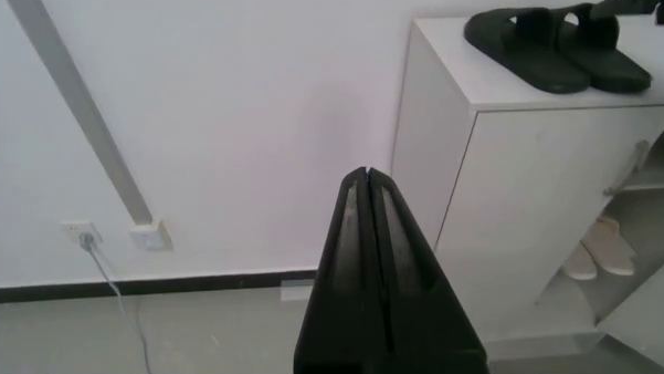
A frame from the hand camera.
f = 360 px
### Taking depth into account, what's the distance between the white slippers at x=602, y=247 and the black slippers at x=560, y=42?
About 46.4 cm apart.

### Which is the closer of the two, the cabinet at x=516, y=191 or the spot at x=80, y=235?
The cabinet at x=516, y=191 sits closer.

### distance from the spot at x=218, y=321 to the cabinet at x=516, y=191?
That's roughly 75.3 cm.

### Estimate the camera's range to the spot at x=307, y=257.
Depth: 88.5 cm.

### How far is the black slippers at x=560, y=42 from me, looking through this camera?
Maybe 41.6 cm.

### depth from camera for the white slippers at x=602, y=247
67.9 cm or so.

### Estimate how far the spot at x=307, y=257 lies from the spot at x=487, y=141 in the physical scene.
About 60.6 cm.

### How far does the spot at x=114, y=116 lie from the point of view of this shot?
The depth is 59.7 cm.

